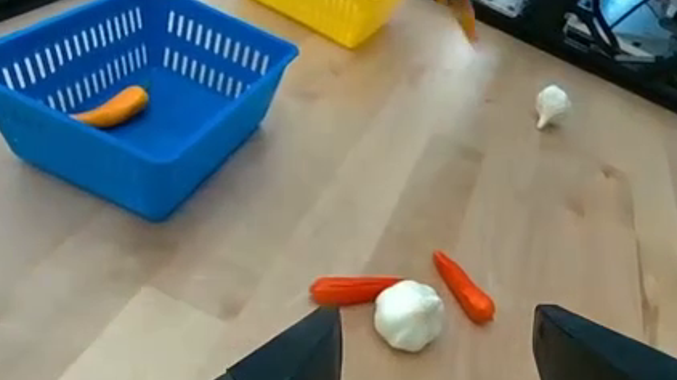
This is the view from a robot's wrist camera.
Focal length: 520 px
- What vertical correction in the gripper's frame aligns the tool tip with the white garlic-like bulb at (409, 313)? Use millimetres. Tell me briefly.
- It's 66 mm down in the gripper's frame.
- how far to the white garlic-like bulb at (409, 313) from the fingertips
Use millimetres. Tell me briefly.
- roughly 155 mm
